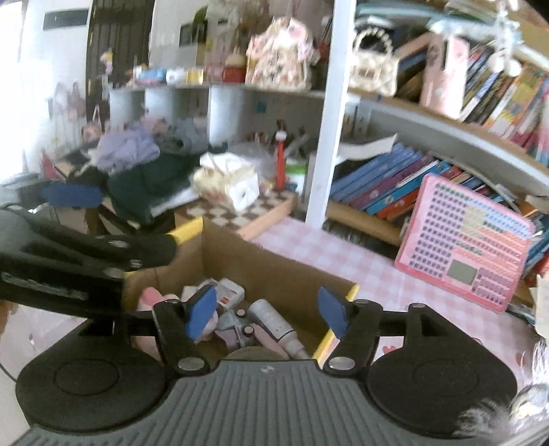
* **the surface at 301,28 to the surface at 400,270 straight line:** 570 millimeters
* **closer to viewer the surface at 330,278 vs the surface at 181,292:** the surface at 330,278
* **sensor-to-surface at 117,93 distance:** 1056 millimeters
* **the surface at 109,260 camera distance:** 98 millimeters
